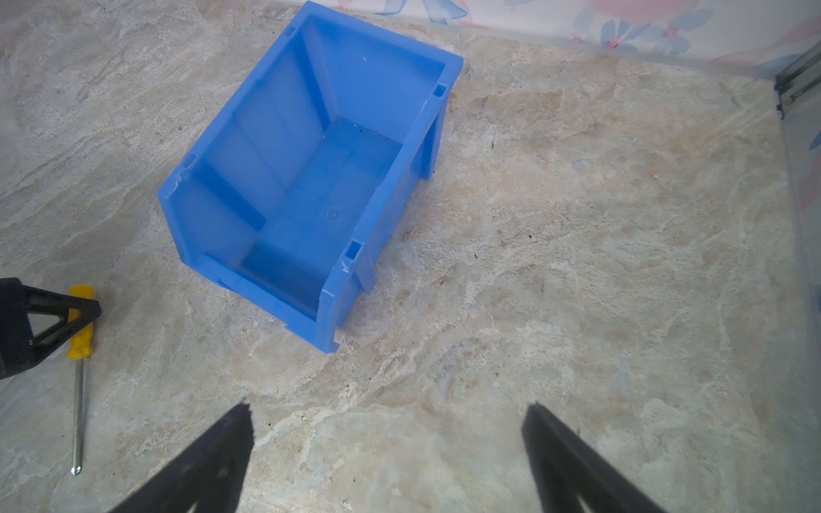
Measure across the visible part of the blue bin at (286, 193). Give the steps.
Real span ≈ 24.1 cm
Edges: (235, 291), (386, 30)
Apparent span = √((386 - 235)² + (291 - 30)²) = 302 px
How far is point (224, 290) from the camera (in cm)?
29.8
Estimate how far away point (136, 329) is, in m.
0.29
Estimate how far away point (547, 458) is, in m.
0.08
